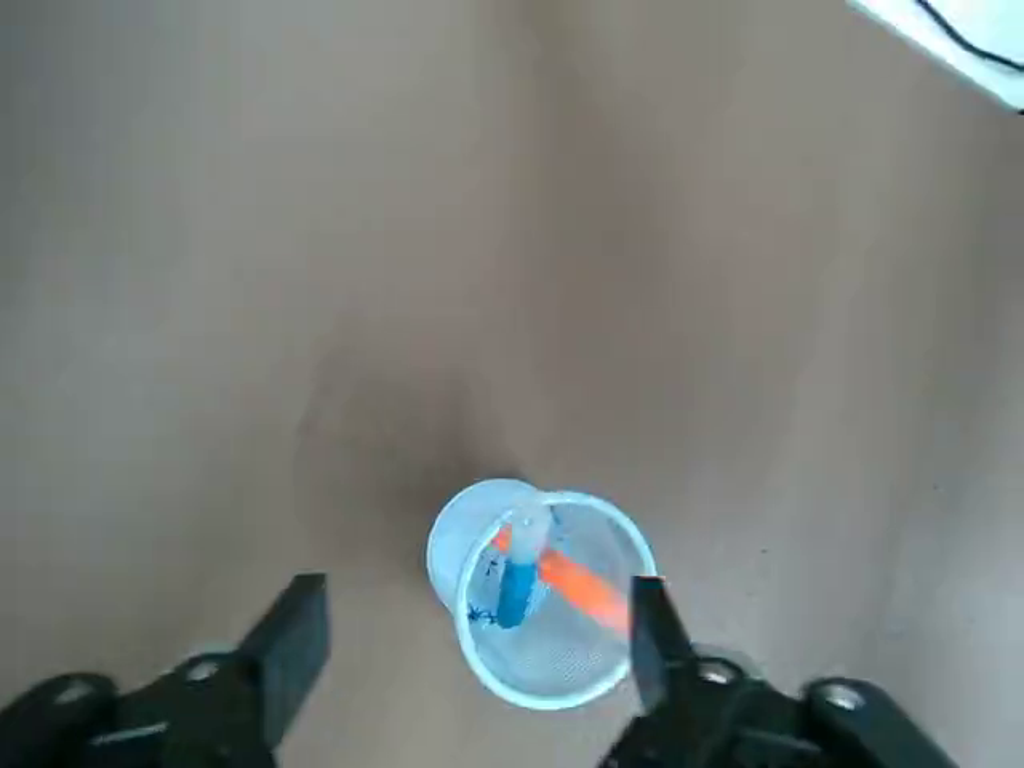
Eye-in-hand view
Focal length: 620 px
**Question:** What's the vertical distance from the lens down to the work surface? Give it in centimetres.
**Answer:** 34.1cm

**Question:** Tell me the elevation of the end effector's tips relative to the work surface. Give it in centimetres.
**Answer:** 18.8cm

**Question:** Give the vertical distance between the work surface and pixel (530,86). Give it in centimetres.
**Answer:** 0.0cm

